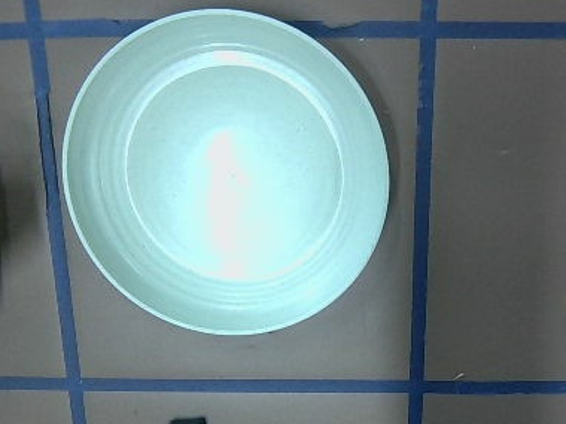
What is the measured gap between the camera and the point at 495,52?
0.419 metres

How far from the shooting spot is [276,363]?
18.93 inches

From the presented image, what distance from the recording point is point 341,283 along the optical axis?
441 mm

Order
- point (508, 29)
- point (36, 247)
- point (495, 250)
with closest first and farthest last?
point (508, 29)
point (495, 250)
point (36, 247)

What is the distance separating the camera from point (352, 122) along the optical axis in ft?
1.391

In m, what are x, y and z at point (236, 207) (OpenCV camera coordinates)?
(-0.029, -0.003, 0.454)

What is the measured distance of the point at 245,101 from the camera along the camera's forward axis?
1.439ft

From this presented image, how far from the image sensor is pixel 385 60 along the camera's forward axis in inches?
16.87

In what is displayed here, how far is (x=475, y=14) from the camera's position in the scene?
41.5 cm

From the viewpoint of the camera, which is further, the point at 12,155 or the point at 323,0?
the point at 12,155

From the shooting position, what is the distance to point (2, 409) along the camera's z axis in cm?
51.4

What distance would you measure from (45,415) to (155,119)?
0.231m

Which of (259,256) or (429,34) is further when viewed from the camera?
(259,256)

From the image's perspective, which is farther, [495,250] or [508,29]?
[495,250]

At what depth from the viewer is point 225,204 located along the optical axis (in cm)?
45.4

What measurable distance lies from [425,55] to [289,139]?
3.83 inches

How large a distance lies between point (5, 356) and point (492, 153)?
1.178ft

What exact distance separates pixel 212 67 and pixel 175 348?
19.1cm

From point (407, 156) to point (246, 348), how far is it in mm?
171

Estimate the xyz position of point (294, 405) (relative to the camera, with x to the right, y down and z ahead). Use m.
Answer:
(0.008, 0.136, 0.486)

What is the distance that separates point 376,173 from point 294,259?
0.079m

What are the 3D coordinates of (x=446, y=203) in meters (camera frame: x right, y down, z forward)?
(0.105, -0.006, 0.442)

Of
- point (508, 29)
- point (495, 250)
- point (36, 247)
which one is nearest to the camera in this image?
point (508, 29)
